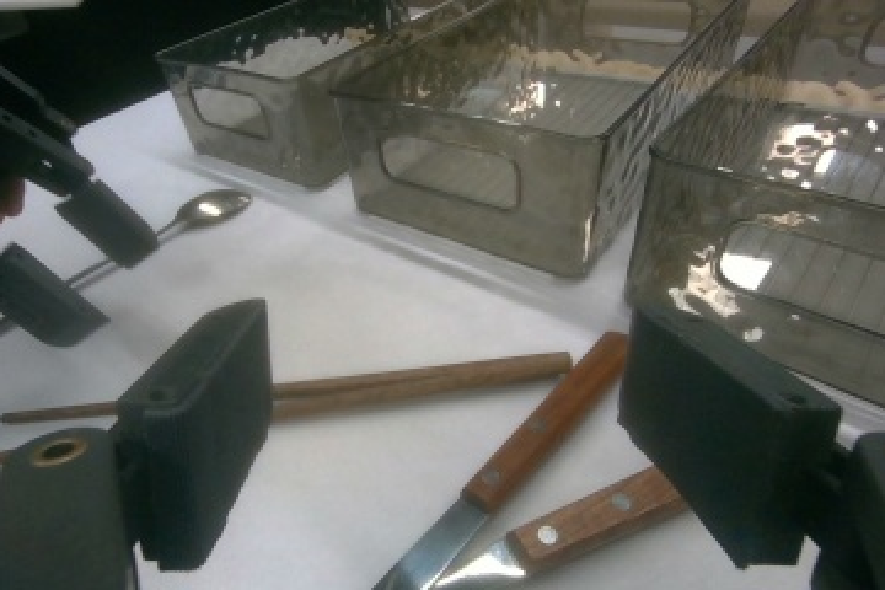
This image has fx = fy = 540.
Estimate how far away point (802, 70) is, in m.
0.359
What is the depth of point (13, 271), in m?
0.184
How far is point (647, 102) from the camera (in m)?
0.239
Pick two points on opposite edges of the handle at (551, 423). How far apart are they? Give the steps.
Actual size ≈ 1.3 cm
Opposite edges: (537, 410), (566, 437)
Size in the image = √((566 - 537)² + (437 - 410)²) = 40 px
